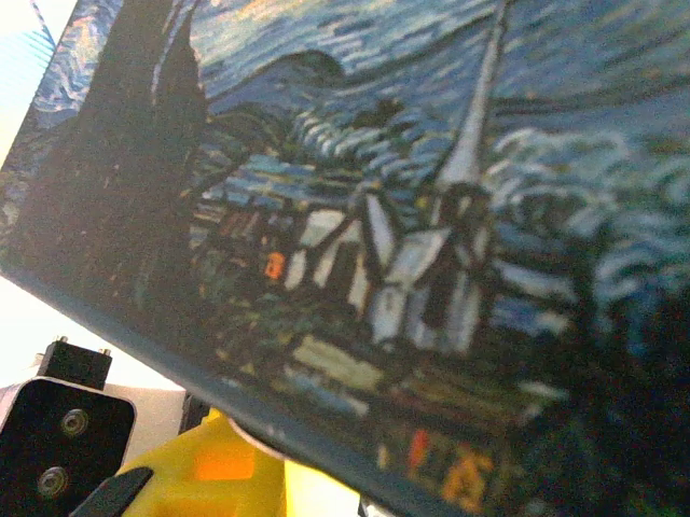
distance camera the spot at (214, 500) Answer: ~5.5cm.
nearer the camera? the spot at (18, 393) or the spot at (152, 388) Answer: The spot at (18, 393).
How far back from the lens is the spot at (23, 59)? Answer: ~54.5cm.
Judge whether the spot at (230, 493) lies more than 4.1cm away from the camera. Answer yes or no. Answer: Yes.
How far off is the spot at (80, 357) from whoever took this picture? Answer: ~15.2cm.
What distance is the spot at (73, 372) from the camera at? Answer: ~14.9cm.
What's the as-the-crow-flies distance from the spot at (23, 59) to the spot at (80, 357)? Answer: ~58.5cm.
